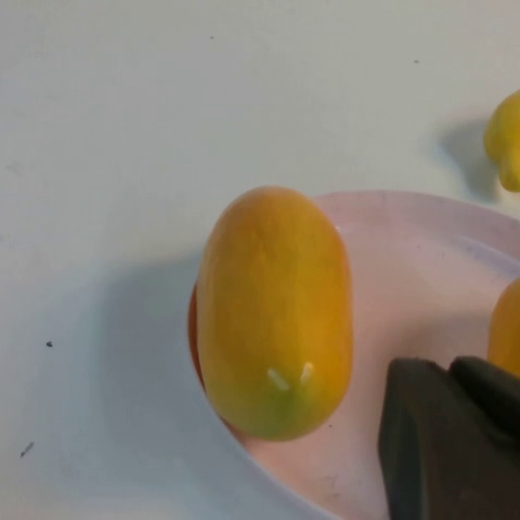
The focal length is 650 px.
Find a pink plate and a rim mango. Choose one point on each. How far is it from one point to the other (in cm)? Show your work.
Pink plate: at (419, 281), depth ≈ 30.3 cm
Rim mango: at (277, 308), depth ≈ 19.6 cm
Gap in the image plane ≈ 8.0 cm
Depth gap = 30.3 − 19.6 = 10.7 cm
Total distance = √(gap in the image plane² + depth gap²) = √(8.0² + 10.7²) = 13.4 cm
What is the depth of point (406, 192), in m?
0.324
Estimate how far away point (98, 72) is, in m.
0.466
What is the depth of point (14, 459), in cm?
24.0
